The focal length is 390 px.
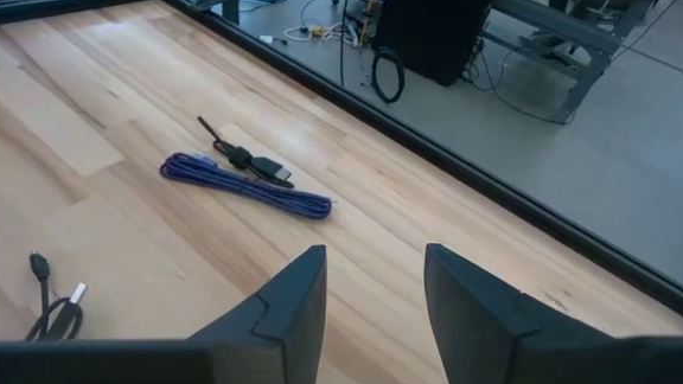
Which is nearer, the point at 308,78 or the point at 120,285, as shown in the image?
the point at 120,285

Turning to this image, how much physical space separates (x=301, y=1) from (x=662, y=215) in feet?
8.995

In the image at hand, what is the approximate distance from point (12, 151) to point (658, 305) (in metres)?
0.645

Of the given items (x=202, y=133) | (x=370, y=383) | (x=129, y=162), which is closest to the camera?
(x=370, y=383)

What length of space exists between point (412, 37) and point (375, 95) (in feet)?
1.736

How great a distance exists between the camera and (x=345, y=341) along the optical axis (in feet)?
0.961

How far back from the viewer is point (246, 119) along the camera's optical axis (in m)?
0.458

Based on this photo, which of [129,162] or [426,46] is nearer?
[129,162]

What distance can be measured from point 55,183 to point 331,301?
10.41 inches

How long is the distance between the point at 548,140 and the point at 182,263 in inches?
95.34

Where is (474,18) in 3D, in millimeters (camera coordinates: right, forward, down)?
(764, 2199, -994)

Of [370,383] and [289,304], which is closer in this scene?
[289,304]

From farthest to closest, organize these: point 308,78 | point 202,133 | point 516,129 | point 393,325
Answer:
point 516,129
point 308,78
point 202,133
point 393,325

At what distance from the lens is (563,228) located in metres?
0.415

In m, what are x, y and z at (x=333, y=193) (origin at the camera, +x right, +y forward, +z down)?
(-0.008, 0.402, 0.002)

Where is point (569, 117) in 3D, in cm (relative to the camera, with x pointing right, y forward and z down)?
(148.2, 248.3, -48.0)

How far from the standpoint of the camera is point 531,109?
2484 millimetres

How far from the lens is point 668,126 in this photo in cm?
273.3

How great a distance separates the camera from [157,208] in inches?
13.49

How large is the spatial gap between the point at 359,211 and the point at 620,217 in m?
2.050

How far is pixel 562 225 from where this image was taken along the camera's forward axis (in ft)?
1.362

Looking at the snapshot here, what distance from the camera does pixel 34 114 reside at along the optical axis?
0.393m

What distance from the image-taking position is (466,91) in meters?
2.478
